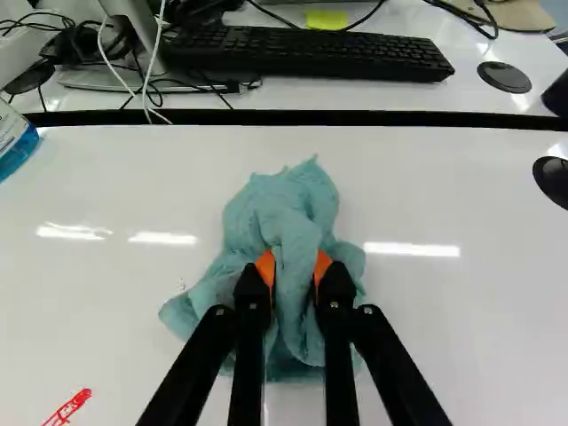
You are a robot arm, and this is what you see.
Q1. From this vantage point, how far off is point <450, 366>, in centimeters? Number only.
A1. 16.7

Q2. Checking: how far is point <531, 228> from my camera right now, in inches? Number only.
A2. 8.8

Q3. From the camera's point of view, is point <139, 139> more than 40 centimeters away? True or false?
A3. false

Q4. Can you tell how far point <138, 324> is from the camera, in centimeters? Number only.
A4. 18.0

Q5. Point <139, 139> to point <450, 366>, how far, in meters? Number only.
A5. 0.417

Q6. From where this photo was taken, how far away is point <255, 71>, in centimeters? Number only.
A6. 32.3

